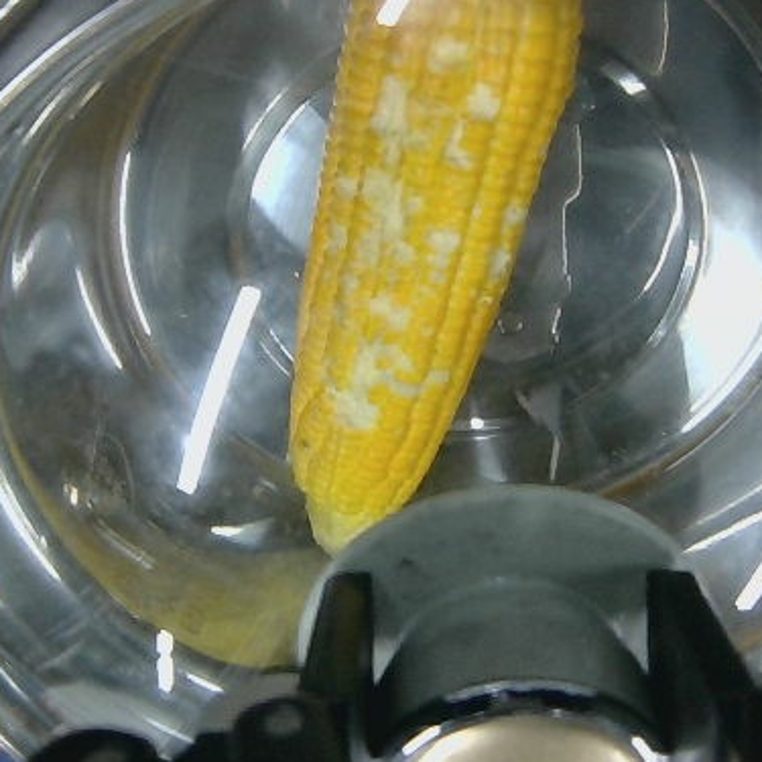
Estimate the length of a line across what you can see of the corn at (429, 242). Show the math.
Actual size: about 4.8 cm
Edge pixels: (312, 223), (513, 256)
Size in the image = sqrt((513 - 312)^2 + (256 - 223)^2) = 204 px
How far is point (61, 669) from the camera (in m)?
0.216
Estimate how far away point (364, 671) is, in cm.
13.3
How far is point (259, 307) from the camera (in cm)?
28.3
